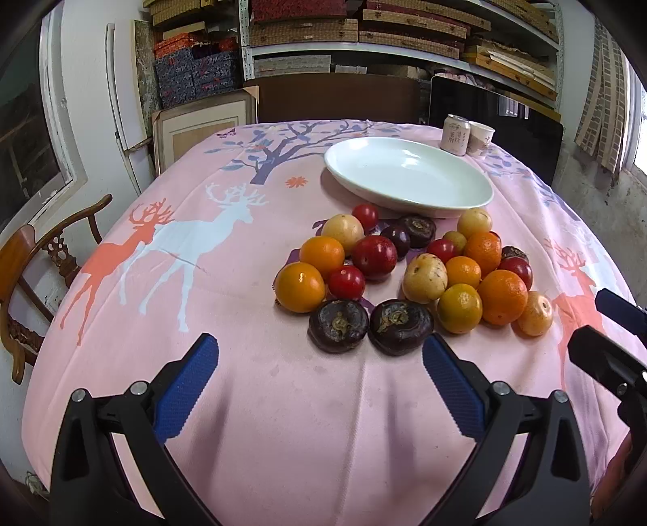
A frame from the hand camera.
Q1. If the dark fruit @ 338,325 and the orange fruit @ 502,289 exchange spots in this image, where does the orange fruit @ 502,289 sit relative to the dark fruit @ 338,325, left or right?
[1] left
[2] right
A1. 1

Q2. From the camera's view, can you rule out the dark fruit @ 338,325 being to the left of the orange fruit @ 502,289?
[1] yes
[2] no
A2. 2

